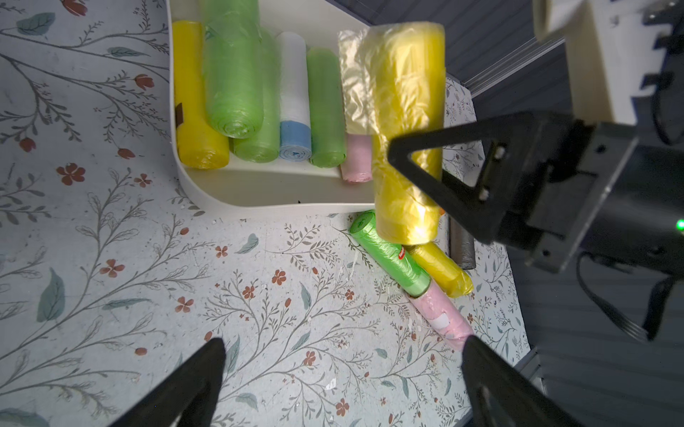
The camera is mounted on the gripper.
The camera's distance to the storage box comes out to thirty centimetres.
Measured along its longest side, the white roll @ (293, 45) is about eleven centimetres.
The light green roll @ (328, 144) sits thirty centimetres from the camera.
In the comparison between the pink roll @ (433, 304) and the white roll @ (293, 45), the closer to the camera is the white roll.
